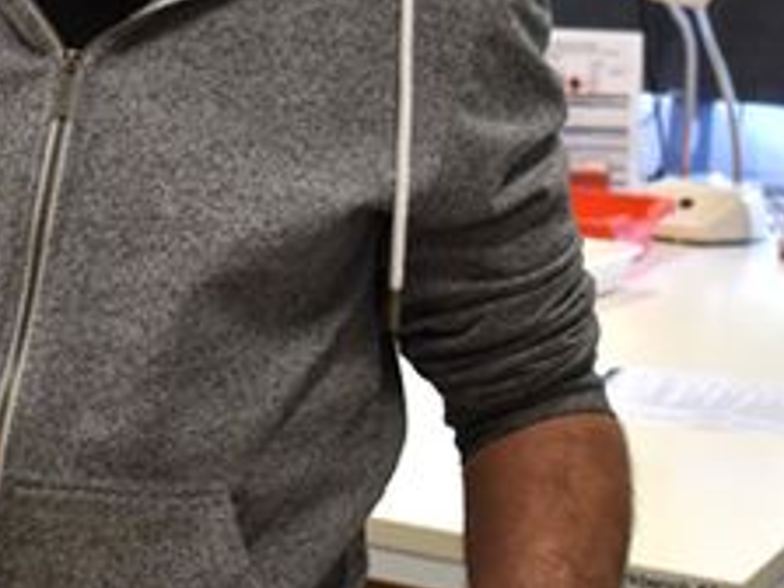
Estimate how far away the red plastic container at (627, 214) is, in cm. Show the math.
Edge pixels: (571, 199), (671, 211)
Physical size ≈ 15.6 cm
Apparent size = √((671 - 571)² + (211 - 199)²) = 101 px
Focal length ≈ 2290 px
Distance = focal length × physical size / apparent size = 2290 × 15.6 / 101 = 353.7 cm
